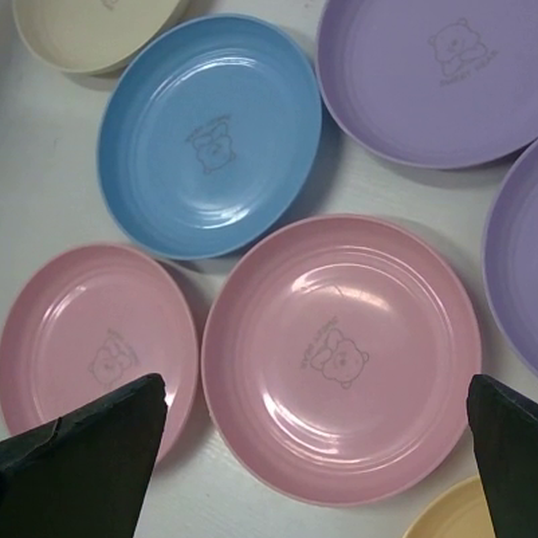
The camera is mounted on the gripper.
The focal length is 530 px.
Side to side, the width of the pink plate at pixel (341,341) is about 19.6 centimeters.
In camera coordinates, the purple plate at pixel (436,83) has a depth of 37.7 centimeters.
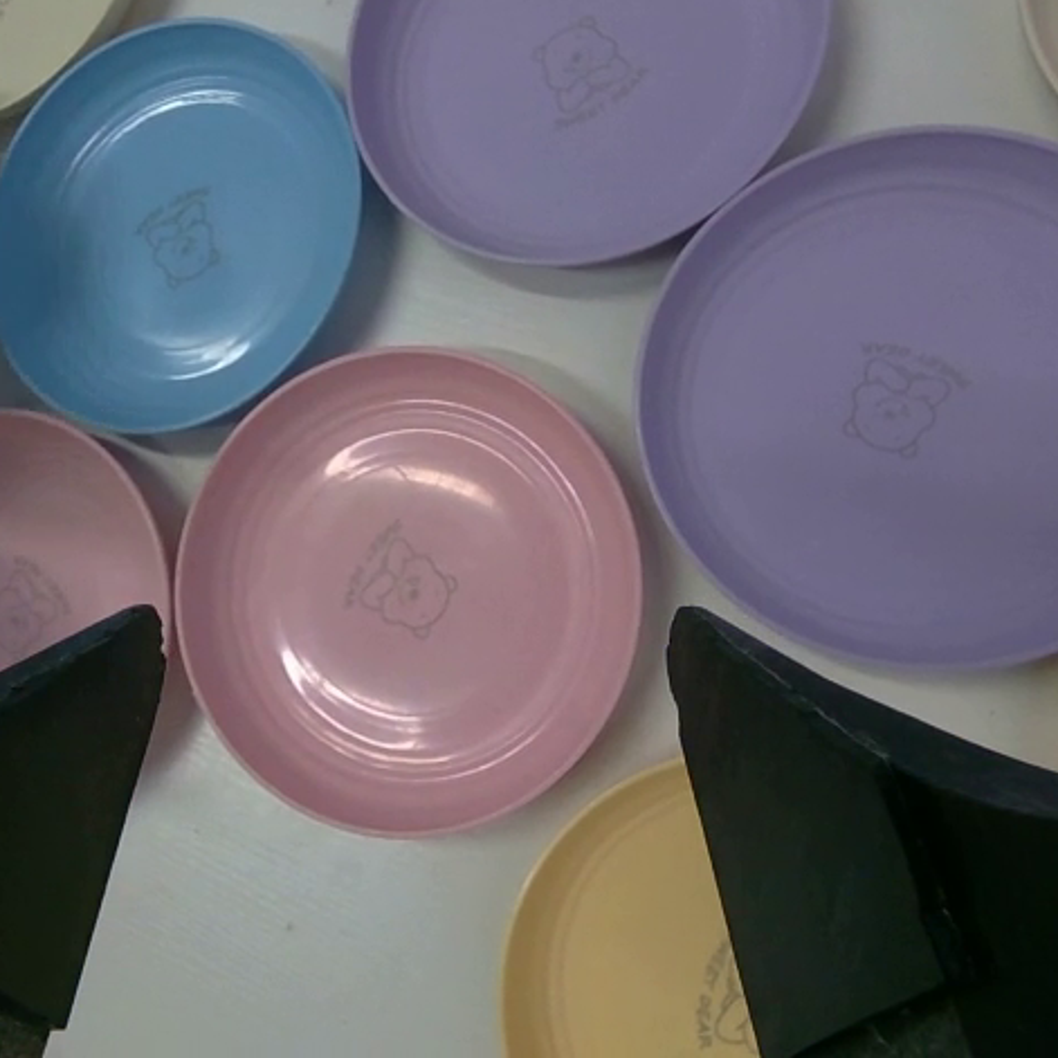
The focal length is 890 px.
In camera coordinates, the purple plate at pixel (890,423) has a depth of 33.6 centimeters.
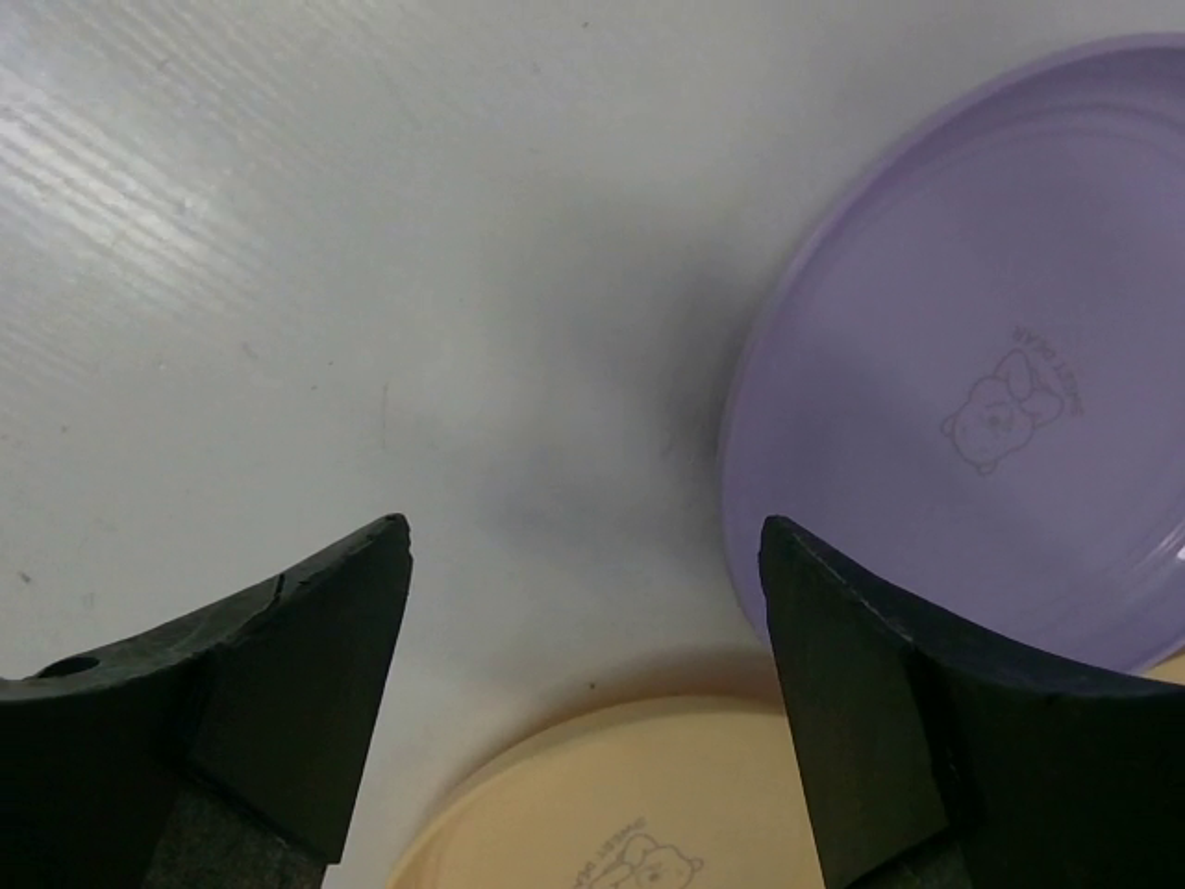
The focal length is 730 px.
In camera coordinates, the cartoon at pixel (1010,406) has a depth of 21.8 centimeters.
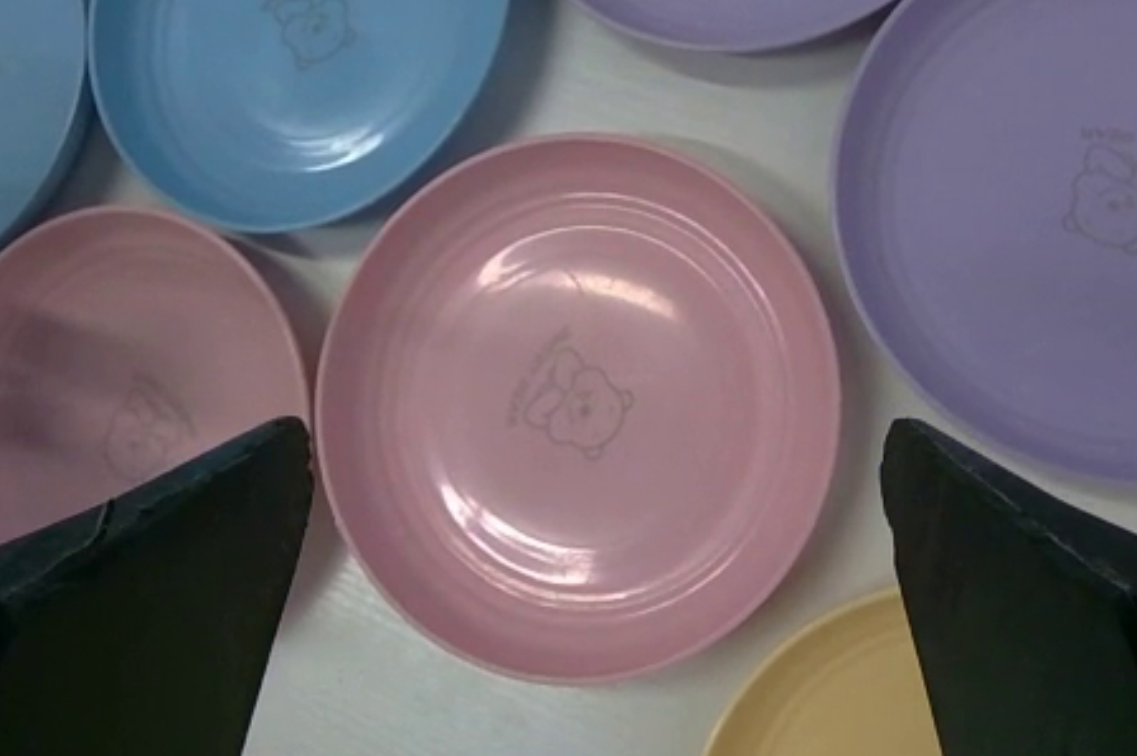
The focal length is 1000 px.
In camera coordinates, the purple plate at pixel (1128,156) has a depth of 34.2 centimeters.
